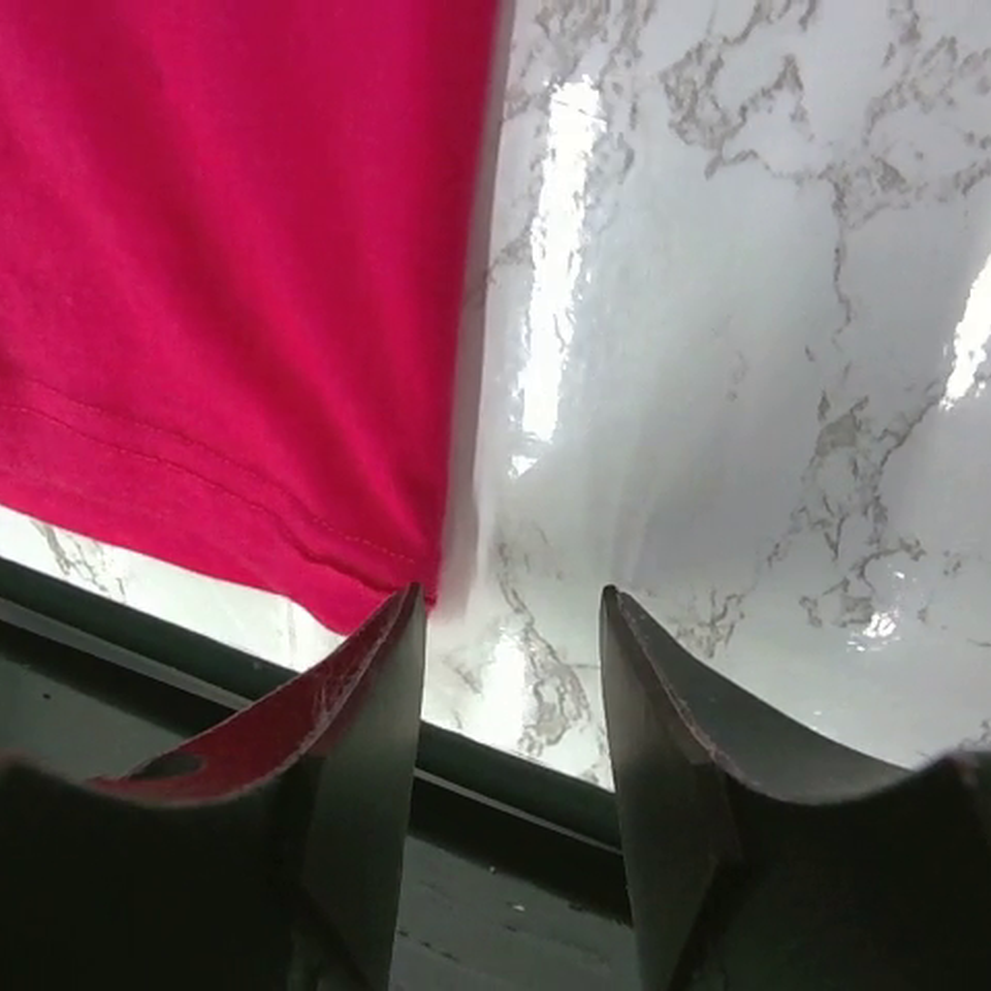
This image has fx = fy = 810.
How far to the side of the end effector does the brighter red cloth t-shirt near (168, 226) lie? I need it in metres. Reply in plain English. The side-to-side move that centers the gripper on the brighter red cloth t-shirt near (168, 226) is 0.068 metres left.
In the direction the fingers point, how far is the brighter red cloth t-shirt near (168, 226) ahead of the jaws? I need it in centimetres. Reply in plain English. Looking down the gripper's axis, the fingertips are behind the brighter red cloth t-shirt near (168, 226) by 6.4 centimetres.
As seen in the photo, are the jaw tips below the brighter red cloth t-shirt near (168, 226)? Yes.
